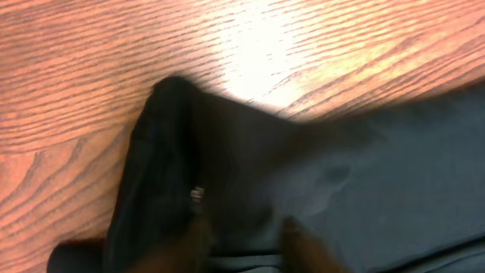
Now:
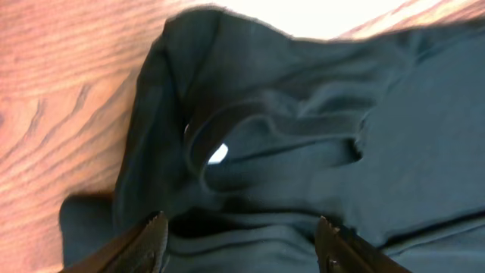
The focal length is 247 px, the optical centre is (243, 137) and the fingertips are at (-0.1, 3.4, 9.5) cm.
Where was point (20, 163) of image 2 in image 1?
[11, 213]
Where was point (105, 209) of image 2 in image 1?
[96, 259]
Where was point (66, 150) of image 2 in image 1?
[58, 199]
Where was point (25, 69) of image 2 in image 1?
[25, 125]
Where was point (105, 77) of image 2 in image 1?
[100, 131]
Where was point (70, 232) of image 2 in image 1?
out of view
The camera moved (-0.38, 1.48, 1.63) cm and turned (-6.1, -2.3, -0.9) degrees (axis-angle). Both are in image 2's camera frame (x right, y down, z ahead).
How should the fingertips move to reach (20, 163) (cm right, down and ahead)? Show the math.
In image 1: (11, 213)
Lens distortion: small
Corrected for the turn = (11, 213) rotated by (6.1, 2.3, 0.9) degrees = (34, 180)
Parallax in y = 180 - 163 = 17 px
Pixels from centre = 180 - 137 = 43 px
Depth = (focal length * move down - pixels from centre * move ahead) / parallax = (247 * 1.48 - 43 * 1.63) / 17 = (365.56 - 70.09) / 17 = 295.47 / 17 = 17.4 cm
Right of the camera ~ -16.0 cm
Down from the camera ~ 1.9 cm
From the fingertips = (right, down, depth) - fingertips = (-16.0, 1.9, 17.4) - (-0.1, 3.4, 9.5) = (-15.9, -1.5, 7.9) cm
Would closing now pinch that exact spot? no
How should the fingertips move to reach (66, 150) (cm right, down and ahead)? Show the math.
In image 1: (58, 199)
Lens distortion: small
Corrected for the turn = (58, 199) rotated by (6.1, 2.3, 0.9) degrees = (76, 168)
Parallax in y = 168 - 150 = 18 px
Pixels from centre = 168 - 137 = 31 px
Depth = (focal length * move down - pixels from centre * move ahead) / parallax = (247 * 1.48 - 31 * 1.63) / 18 = (365.56 - 50.53) / 18 = 315.03 / 18 = 17.5 cm
Right of the camera ~ -12.7 cm
Down from the camera ~ 0.9 cm
From the fingertips = (right, down, depth) - fingertips = (-12.7, 0.9, 17.5) - (-0.1, 3.4, 9.5) = (-12.6, -2.5, 8.0) cm
Would closing now pinch that exact spot? no
